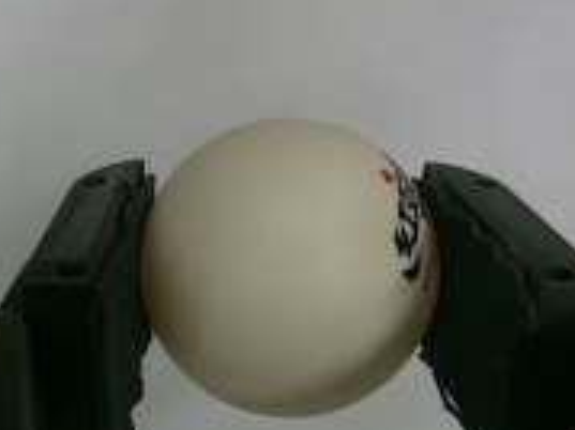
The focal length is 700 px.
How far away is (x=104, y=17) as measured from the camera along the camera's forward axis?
20.2 centimetres

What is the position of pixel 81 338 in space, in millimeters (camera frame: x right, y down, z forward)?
(-22, 13, 73)

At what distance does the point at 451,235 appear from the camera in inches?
3.18

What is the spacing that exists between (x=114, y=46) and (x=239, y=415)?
11.1 centimetres

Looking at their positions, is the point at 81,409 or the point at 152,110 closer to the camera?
the point at 81,409

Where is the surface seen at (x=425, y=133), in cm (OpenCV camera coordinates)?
(3.9, -2.4, 20.6)

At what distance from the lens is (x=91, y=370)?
74mm

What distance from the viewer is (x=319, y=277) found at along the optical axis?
7.4cm

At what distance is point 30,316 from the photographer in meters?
0.072

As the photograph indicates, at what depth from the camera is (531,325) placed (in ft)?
0.216

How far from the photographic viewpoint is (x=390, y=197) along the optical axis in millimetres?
79

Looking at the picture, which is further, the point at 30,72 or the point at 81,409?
the point at 30,72

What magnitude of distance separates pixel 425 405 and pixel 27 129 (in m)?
0.134

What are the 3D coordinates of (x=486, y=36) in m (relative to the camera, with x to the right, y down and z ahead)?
(0.059, -0.054, 0.214)

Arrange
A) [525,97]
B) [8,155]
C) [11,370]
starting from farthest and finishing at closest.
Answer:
1. [525,97]
2. [8,155]
3. [11,370]

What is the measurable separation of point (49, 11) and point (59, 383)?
0.155 m

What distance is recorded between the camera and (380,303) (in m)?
0.077

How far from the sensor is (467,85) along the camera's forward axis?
211 mm

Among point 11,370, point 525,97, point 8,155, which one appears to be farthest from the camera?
point 525,97

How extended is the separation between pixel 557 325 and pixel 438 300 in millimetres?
20

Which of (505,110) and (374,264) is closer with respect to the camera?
(374,264)

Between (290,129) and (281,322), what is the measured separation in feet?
0.075
